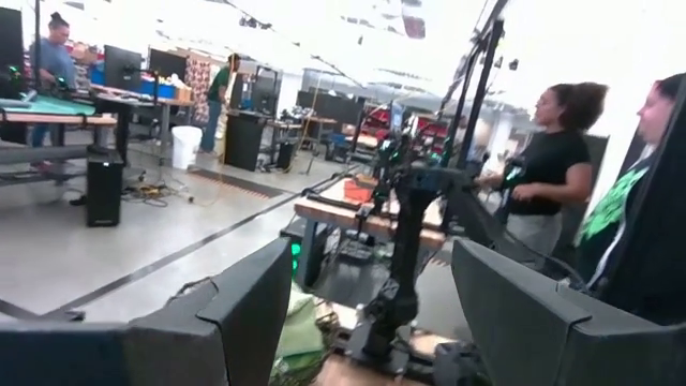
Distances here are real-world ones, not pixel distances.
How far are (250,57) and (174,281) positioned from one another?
14.283 feet

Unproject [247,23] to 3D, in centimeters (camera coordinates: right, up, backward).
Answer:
(-157.9, 277.9, -555.0)

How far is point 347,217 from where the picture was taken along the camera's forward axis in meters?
1.79

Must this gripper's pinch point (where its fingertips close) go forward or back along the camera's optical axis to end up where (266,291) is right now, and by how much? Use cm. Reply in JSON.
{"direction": "back", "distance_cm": 3.1}

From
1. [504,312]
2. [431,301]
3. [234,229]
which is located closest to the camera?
[504,312]

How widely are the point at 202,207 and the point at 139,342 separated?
4.26 m

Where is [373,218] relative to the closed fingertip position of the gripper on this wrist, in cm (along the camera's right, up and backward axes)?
(13.8, -9.8, -171.2)

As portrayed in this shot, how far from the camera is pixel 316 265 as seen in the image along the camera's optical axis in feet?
7.98

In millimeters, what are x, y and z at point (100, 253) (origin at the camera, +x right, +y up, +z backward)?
(-1858, -438, -2607)

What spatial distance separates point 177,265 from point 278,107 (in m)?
3.84

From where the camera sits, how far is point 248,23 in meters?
5.55

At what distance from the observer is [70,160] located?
346.8 cm

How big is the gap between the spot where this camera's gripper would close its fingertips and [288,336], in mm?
542

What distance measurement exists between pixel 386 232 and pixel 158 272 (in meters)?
1.79

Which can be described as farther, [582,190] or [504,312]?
[582,190]

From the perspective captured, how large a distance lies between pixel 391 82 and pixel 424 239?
4337mm

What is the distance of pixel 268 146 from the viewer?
237.59 inches

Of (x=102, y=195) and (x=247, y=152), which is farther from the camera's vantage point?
(x=247, y=152)

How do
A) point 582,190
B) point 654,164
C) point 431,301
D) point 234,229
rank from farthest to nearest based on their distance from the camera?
point 234,229
point 431,301
point 582,190
point 654,164

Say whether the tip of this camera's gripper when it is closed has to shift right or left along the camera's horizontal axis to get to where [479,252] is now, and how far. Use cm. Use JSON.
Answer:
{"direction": "right", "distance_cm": 2.6}

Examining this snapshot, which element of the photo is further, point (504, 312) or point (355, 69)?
point (355, 69)

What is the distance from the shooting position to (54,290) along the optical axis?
6.857 ft

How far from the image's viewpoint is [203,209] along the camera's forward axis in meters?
3.91

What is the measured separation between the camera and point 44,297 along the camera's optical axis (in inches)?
79.10

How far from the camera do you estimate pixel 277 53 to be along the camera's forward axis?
5.65 m

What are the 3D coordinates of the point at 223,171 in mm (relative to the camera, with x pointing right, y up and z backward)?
(-1985, 405, -5656)

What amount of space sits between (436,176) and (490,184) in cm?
156.3
